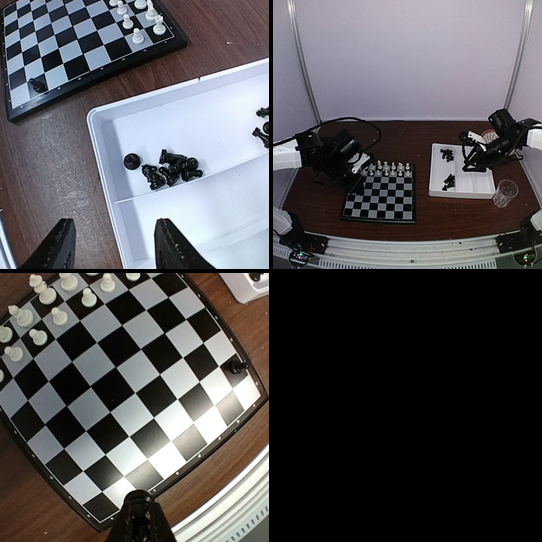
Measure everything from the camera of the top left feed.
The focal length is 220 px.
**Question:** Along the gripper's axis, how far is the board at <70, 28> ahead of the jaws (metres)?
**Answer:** 0.285

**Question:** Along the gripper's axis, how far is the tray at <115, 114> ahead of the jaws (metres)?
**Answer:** 0.172

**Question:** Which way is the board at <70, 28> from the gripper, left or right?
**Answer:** left

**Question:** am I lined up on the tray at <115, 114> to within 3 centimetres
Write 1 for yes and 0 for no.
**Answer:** 1

